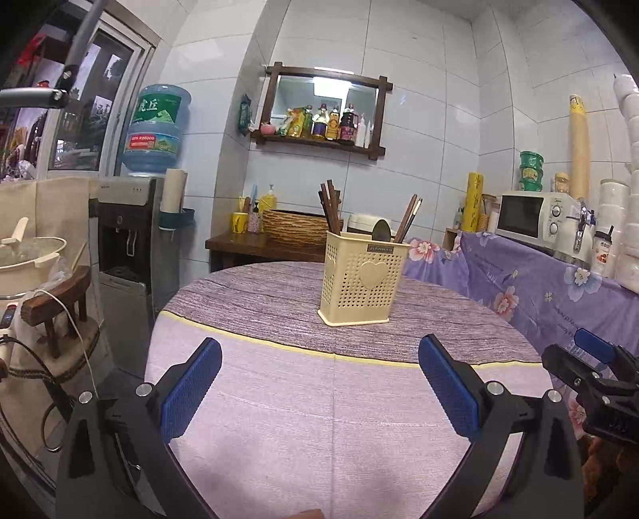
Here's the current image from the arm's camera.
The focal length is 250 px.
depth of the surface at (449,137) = 49.9 in
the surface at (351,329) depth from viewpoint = 16.2 in
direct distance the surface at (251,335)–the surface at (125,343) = 38.4 in
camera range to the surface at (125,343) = 32.8 in
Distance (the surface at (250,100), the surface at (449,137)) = 48.3 in
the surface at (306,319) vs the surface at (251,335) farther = the surface at (306,319)
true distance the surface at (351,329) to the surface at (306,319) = 3.2 in
